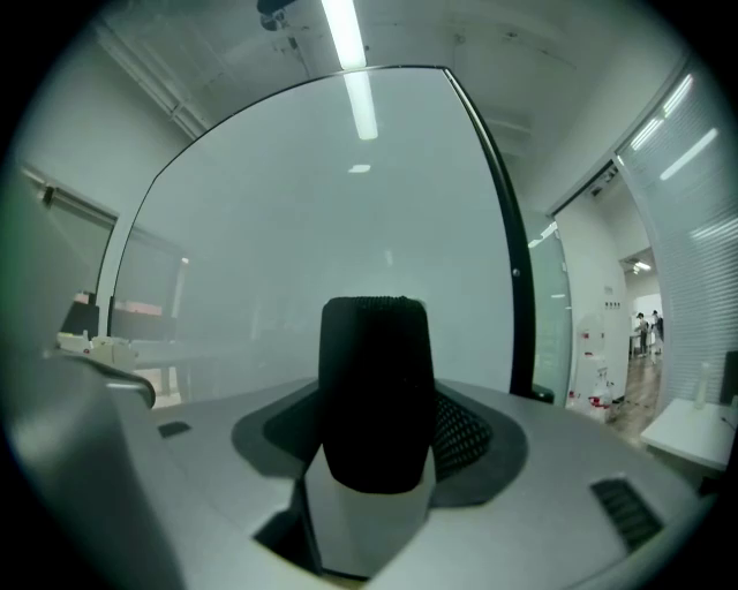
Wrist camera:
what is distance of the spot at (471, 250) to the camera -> 4.8 inches
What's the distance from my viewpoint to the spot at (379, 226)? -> 5.3 inches
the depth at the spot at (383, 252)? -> 5.2 inches
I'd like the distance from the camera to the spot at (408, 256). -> 5.0 inches
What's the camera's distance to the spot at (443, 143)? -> 5.7 inches
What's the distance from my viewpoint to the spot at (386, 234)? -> 5.3 inches
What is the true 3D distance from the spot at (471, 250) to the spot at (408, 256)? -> 1.9 inches
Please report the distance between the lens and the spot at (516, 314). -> 4.3 inches
